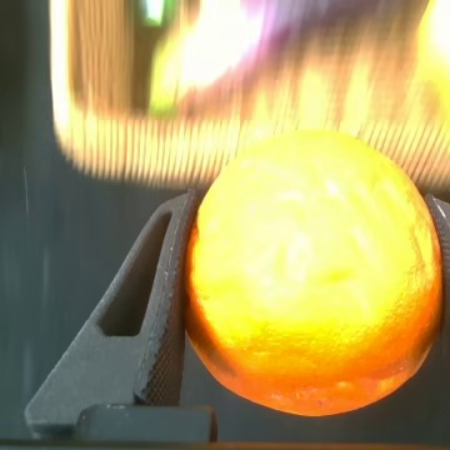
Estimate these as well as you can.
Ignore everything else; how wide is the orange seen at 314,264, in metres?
Maybe 0.064 metres.
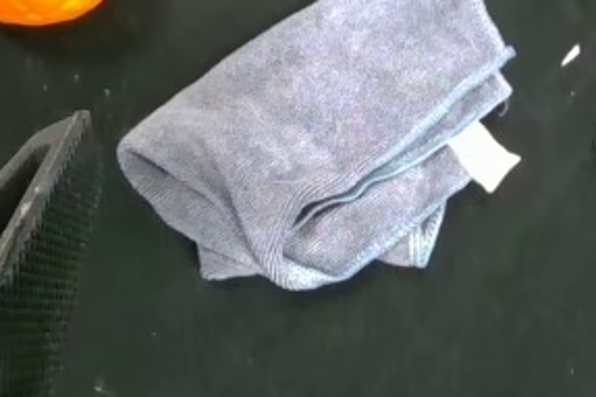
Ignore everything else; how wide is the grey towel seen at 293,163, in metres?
Maybe 0.120 metres.
